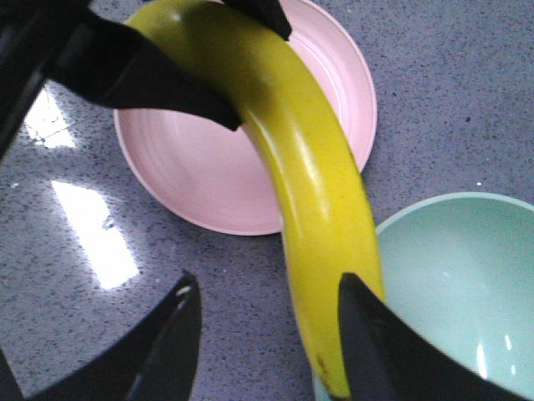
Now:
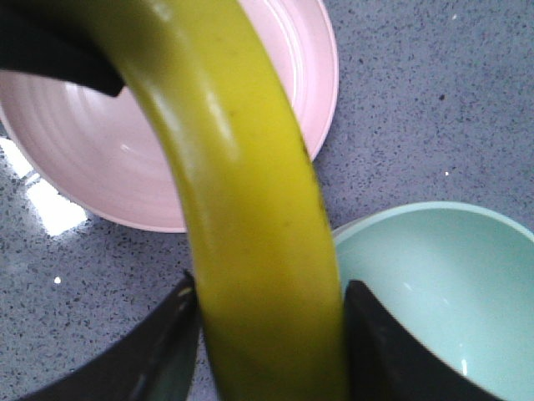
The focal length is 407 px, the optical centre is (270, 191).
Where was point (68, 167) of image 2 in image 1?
[168, 188]
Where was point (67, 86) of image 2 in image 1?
[165, 127]
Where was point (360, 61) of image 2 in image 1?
[394, 94]
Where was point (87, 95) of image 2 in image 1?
[179, 133]
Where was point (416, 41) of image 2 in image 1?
[441, 75]
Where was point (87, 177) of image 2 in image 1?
[181, 195]
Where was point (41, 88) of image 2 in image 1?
[147, 129]
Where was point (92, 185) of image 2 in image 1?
[185, 201]
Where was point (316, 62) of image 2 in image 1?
[356, 96]
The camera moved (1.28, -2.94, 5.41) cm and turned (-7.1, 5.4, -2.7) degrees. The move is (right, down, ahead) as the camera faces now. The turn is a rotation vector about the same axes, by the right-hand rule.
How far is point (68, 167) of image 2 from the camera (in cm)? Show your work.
Same point in image 1: (168, 188)
Lens distortion: small
Without the rotation = (168, 188) rotated by (7.1, -5.4, 2.7) degrees = (126, 130)
Disparity in x = 126 - 68 = 58 px
Pixels from centre = 126 - 270 = -144 px
Depth = (focal length · move right - pixels from centre · move ahead) / disparity = (407 · 1.28 - (-144) · 5.41) / 58 = (520.96 - (-779.04)) / 58 = 1300 / 58 = 22.4 cm
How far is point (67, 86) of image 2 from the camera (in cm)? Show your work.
Same point in image 1: (165, 127)
Lens distortion: small
Without the rotation = (165, 127) rotated by (7.1, -5.4, 2.7) degrees = (124, 65)
Disparity in x = 124 - 67 = 57 px
Pixels from centre = 124 - 270 = -146 px
Depth = (focal length · move right - pixels from centre · move ahead) / disparity = (407 · 1.28 - (-146) · 5.41) / 57 = (520.96 - (-789.86)) / 57 = 1310.82 / 57 = 23.0 cm
